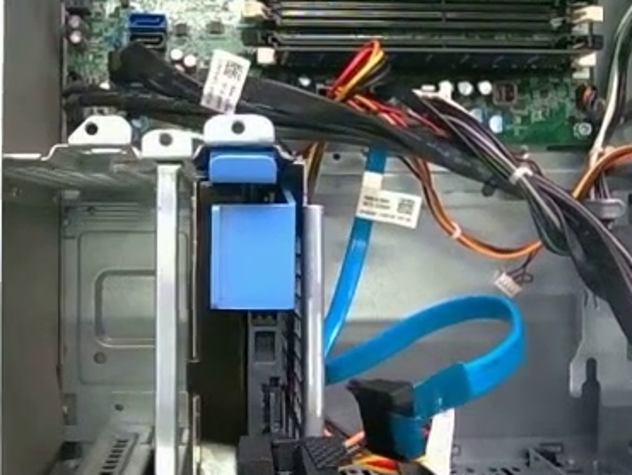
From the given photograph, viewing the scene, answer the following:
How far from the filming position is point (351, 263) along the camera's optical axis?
0.907 feet

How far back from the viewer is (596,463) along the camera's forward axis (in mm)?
334

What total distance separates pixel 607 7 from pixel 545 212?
0.144 metres

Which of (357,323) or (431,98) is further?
(357,323)

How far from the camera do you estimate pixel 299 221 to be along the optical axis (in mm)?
179

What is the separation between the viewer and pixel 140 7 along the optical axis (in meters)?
0.299

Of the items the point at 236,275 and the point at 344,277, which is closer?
the point at 236,275

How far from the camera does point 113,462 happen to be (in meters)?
0.271

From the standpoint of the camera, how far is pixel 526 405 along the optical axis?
34.4 centimetres

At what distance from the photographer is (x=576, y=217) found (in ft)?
0.835

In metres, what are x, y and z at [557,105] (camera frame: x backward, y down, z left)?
(-0.326, -0.062, -0.112)

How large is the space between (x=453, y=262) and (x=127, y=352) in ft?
0.531

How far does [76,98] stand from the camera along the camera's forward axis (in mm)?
264

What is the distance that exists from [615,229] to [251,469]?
215 mm

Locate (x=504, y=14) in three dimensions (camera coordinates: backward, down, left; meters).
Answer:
(-0.311, -0.101, -0.085)

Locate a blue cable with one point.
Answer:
(491,368)

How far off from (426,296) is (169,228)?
0.629 feet

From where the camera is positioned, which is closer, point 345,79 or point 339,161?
point 345,79
